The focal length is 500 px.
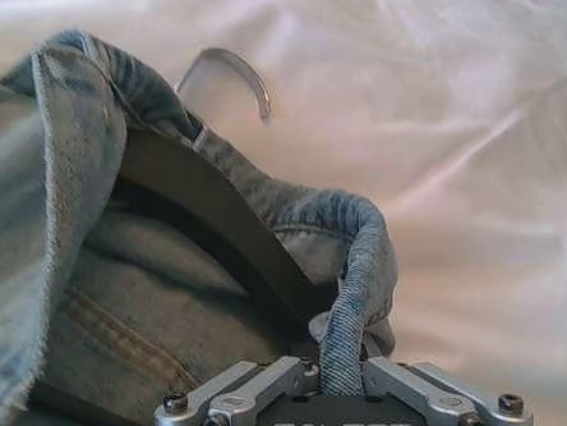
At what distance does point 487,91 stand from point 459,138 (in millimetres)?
108

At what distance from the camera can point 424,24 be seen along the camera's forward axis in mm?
495

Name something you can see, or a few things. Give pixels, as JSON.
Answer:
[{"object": "hanger", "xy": [231, 230]}]

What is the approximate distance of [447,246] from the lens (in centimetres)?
30.8

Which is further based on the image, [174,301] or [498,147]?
[498,147]

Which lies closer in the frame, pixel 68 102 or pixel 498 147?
pixel 68 102

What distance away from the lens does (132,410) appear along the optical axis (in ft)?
0.57

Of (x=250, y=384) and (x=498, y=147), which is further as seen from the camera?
(x=498, y=147)

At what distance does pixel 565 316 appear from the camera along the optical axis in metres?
0.31

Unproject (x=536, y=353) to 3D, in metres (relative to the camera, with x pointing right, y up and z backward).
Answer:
(0.148, -0.082, -0.284)

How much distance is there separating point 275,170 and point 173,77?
0.08 metres

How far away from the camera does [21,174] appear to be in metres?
0.18

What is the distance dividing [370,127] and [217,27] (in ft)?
0.39

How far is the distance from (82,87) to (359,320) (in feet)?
0.46

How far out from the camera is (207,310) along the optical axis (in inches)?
8.48

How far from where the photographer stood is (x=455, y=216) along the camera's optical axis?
1.064ft

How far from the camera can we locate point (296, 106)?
316 mm

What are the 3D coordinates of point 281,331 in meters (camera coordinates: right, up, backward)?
(-0.001, -0.056, -0.235)
